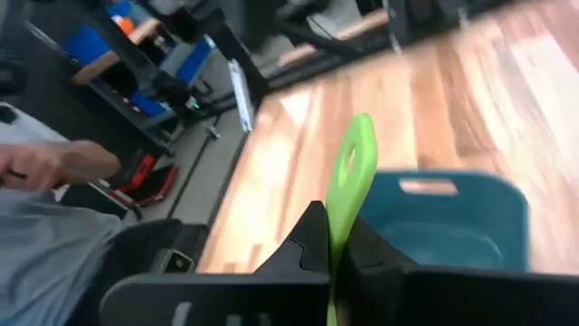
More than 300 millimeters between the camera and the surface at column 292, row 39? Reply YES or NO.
YES
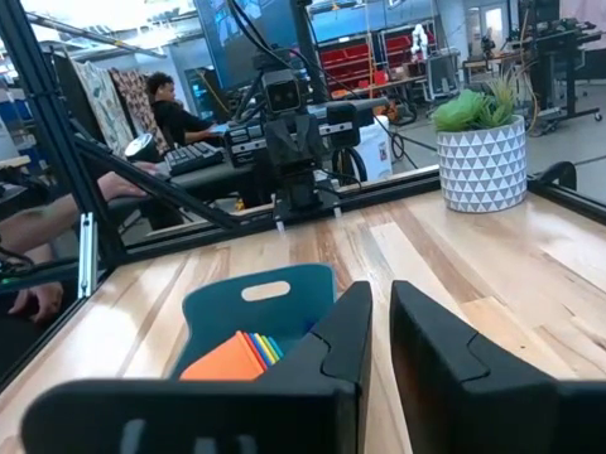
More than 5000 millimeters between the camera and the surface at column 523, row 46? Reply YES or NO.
NO
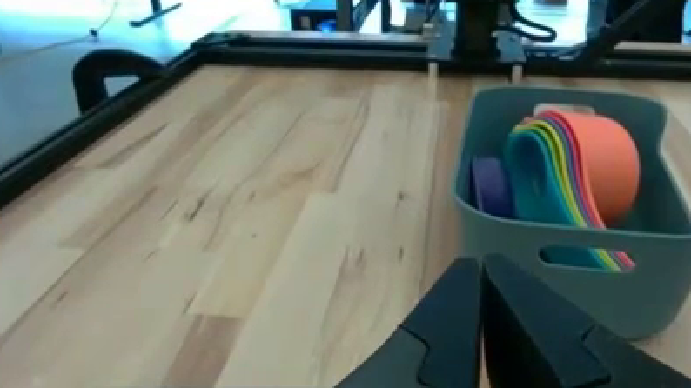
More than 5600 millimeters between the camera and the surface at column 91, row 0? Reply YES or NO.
NO
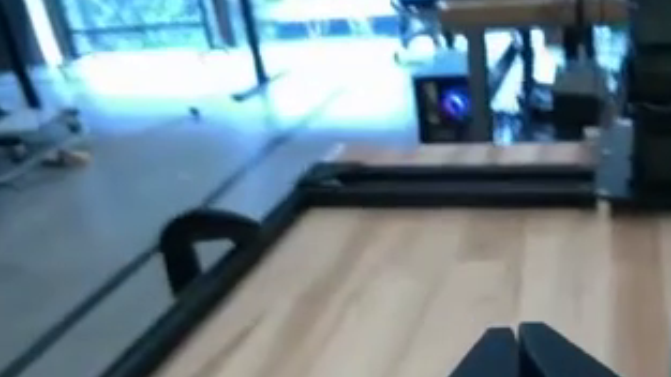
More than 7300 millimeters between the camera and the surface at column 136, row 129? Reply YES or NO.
NO
